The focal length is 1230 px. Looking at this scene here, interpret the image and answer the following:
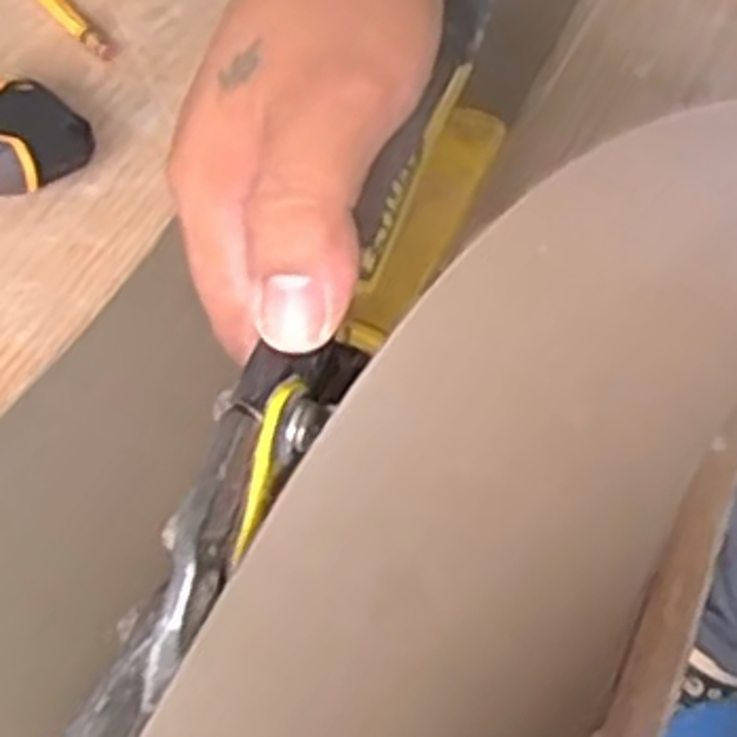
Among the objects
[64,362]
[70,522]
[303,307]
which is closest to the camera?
[303,307]

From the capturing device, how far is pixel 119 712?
261mm

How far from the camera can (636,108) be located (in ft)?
1.49

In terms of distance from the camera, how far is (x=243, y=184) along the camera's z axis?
29.0 cm

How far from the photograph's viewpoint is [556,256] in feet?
0.89

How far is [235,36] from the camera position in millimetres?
281

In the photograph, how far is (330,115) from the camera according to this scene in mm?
268

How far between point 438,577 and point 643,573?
0.05 metres

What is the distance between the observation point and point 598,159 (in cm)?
25.5

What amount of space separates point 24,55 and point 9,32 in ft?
0.06

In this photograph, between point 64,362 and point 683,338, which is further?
point 64,362

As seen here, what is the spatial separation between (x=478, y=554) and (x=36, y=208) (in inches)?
7.60

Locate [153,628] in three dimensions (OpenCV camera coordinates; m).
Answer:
(-0.045, 0.053, 0.264)

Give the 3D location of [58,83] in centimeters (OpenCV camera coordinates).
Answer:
(-11.3, -10.4, 43.3)

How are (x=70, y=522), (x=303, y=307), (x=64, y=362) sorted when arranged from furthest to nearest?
(x=64, y=362)
(x=70, y=522)
(x=303, y=307)

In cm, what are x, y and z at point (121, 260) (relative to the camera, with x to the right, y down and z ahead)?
(-7.7, -3.4, 38.0)

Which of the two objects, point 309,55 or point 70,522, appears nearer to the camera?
point 309,55

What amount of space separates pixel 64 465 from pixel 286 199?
107mm

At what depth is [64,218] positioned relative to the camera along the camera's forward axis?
39.1cm

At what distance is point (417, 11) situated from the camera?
0.28 meters

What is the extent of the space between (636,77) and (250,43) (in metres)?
0.23

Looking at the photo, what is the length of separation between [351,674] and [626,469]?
0.258 ft

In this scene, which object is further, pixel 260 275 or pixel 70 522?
pixel 70 522
